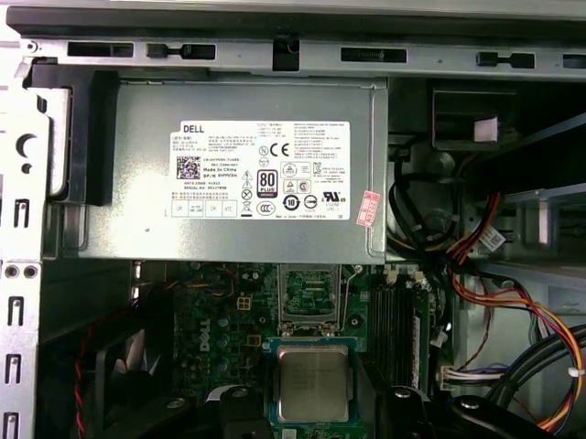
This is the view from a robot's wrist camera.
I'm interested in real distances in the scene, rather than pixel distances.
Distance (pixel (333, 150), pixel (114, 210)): 9.8 cm.
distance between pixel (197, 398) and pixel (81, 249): 19.2 cm.
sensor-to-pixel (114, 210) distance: 15.5 cm.
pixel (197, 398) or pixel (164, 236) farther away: Pixel (197, 398).
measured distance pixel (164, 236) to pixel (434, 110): 13.1 cm.
